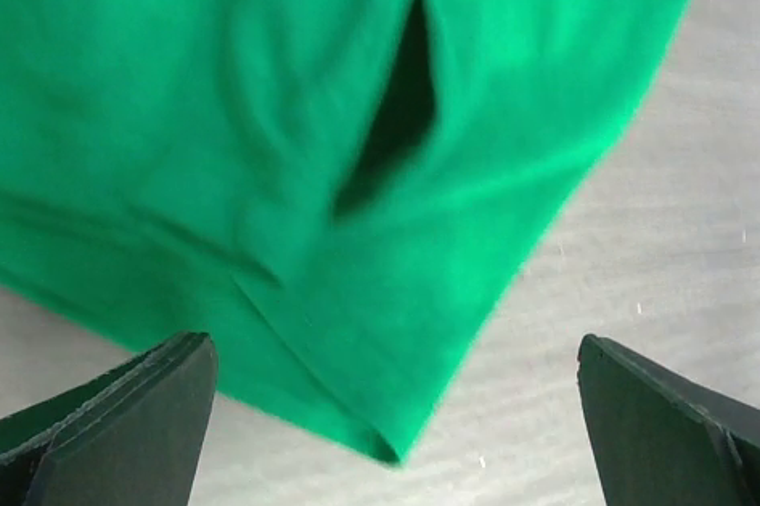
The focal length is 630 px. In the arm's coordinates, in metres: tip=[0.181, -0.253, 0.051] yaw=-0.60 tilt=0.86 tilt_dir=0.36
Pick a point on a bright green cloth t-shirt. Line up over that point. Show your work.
Bright green cloth t-shirt: at (288, 122)
Going straight down, the gripper lands at: (327, 321)
Gap right in the picture ≈ -0.012 m
Gap up in the picture ≈ 0.053 m
Picture right, in the arm's axes = (cos(yaw), sin(yaw)) = (cos(-0.60), sin(-0.60)) = (0.825, -0.565)
Picture up, in the arm's axes = (-sin(yaw), cos(yaw)) = (0.565, 0.825)
Move = gap right * picture right + gap up * picture up = -0.012 * (0.825, -0.565) + 0.053 * (0.565, 0.825) = (0.020, 0.051) m
Goal = tip + move = (0.181, -0.253) + (0.020, 0.051) = (0.201, -0.202) m
Distance to move = sqrt(0.020^2 + 0.051^2) = 0.055 m
Lined up before the move (within 0.02 m)? 0.055 >= 0.02, so no
